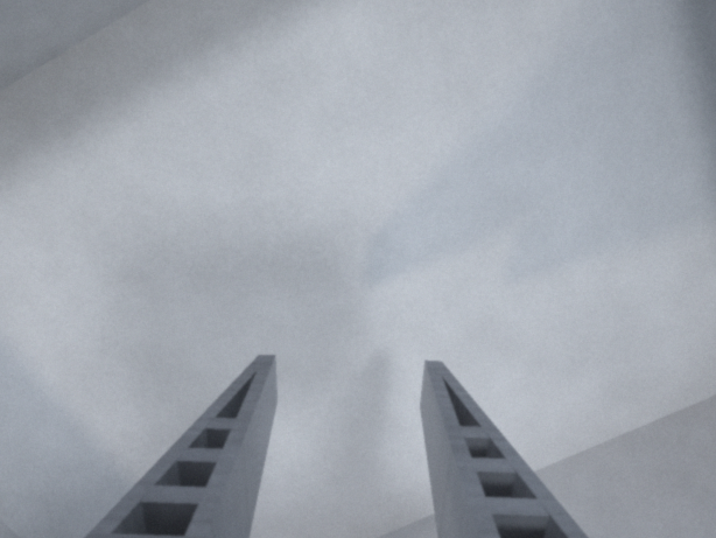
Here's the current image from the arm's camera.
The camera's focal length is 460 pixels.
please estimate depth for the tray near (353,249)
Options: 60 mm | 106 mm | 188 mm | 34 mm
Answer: 106 mm
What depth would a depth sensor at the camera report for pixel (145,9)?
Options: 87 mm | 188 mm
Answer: 87 mm
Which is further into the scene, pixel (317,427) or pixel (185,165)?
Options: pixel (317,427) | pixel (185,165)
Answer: pixel (317,427)
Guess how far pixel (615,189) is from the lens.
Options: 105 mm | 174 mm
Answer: 105 mm
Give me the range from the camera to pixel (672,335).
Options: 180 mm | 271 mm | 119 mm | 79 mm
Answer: 119 mm
